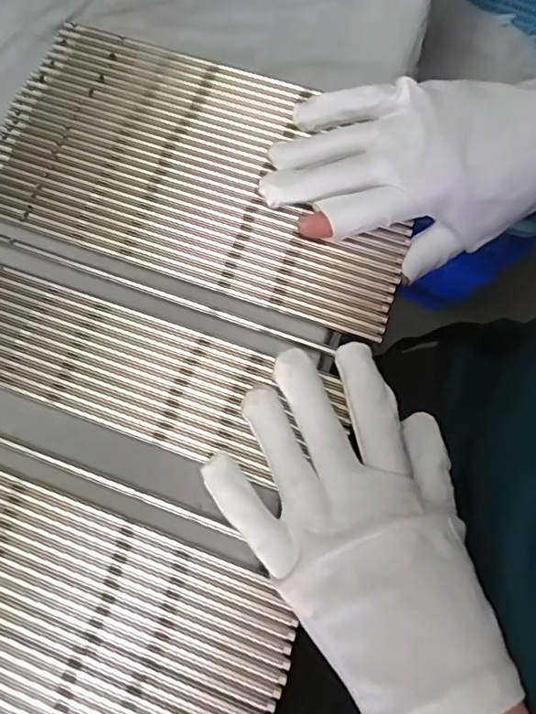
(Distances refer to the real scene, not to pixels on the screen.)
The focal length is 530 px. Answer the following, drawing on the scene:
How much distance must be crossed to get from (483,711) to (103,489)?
0.598 ft

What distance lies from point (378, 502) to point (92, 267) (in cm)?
19.3

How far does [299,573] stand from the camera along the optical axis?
0.247 metres

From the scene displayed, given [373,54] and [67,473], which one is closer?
[67,473]

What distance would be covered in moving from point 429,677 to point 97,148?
0.307 metres

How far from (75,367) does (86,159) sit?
12.6 cm

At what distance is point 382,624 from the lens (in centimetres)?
23.3

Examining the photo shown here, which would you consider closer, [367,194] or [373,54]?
[367,194]

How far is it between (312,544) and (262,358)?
94 mm

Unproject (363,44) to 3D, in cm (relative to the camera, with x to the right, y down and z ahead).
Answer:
(6.0, -19.8, 32.2)

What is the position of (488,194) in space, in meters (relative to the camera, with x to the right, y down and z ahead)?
(0.116, -0.087, 0.285)

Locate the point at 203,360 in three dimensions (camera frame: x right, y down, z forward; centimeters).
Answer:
(-3.6, 0.1, 28.6)

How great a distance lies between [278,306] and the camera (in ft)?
0.963

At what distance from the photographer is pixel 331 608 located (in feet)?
0.787

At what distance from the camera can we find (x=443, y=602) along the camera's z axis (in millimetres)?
238

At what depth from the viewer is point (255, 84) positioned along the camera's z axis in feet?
1.031

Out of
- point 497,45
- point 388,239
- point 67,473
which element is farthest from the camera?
point 497,45

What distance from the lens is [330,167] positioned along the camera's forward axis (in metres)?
0.290

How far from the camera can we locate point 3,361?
0.278m

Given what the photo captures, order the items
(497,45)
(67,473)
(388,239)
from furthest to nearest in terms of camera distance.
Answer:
(497,45) → (388,239) → (67,473)

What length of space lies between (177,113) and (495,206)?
0.624ft

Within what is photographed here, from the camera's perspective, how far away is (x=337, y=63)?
320mm

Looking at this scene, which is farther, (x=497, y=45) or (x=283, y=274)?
(x=497, y=45)
